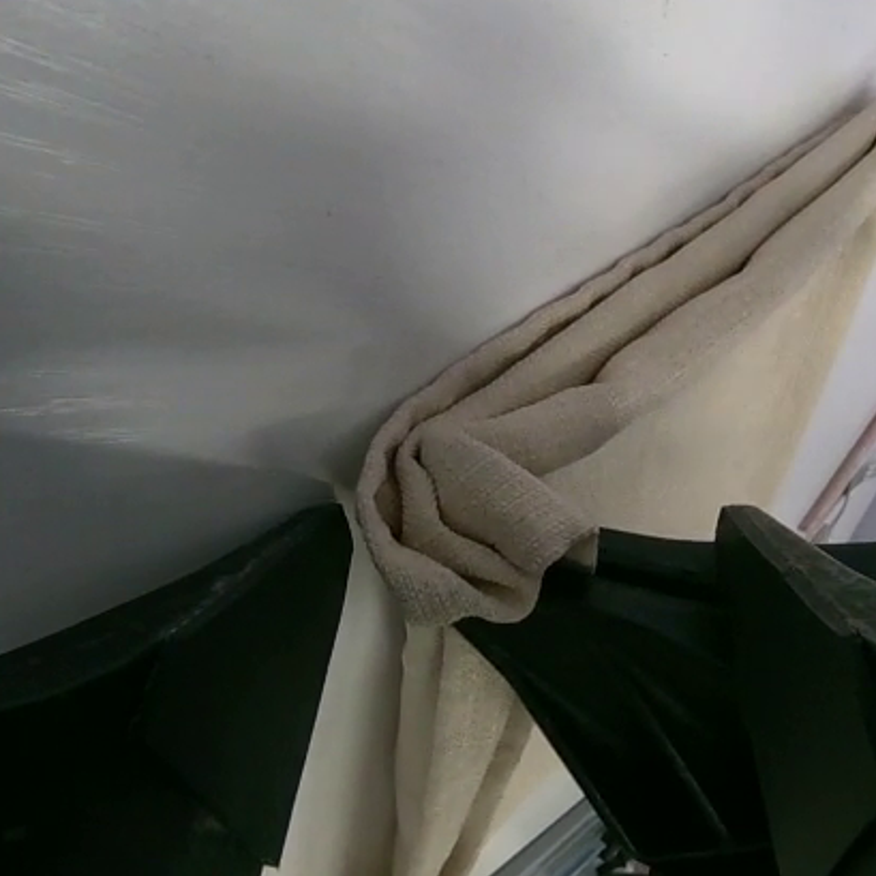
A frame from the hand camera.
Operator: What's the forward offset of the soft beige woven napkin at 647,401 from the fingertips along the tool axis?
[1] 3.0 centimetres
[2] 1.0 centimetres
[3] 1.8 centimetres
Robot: [1]
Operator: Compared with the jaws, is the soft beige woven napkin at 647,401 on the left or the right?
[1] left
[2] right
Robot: [2]
